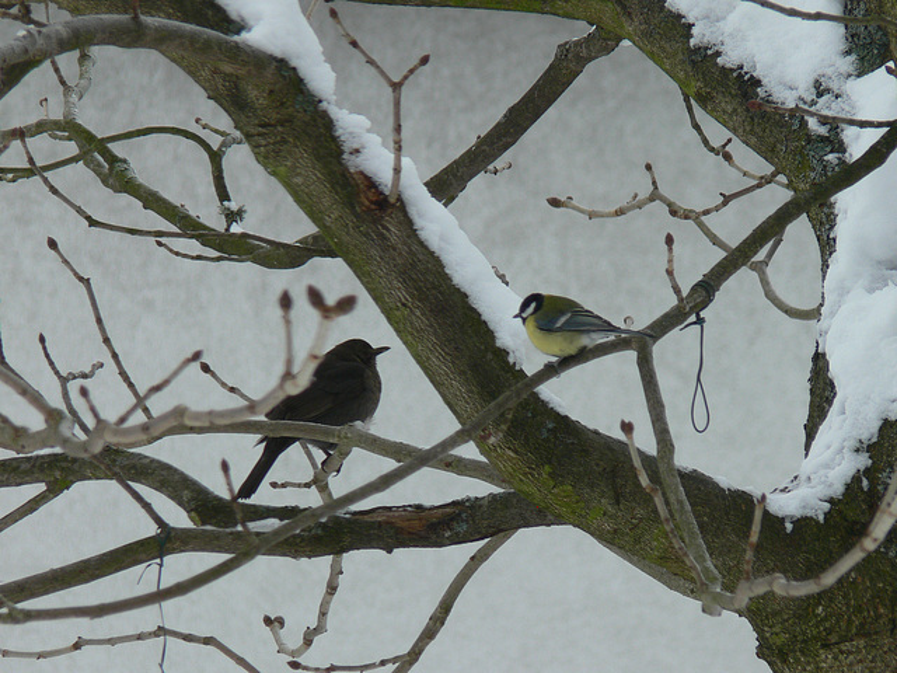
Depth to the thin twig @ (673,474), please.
around 1.22 m
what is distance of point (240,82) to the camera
around 1.41 m
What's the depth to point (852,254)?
around 1.51 m
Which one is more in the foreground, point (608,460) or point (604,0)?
point (608,460)
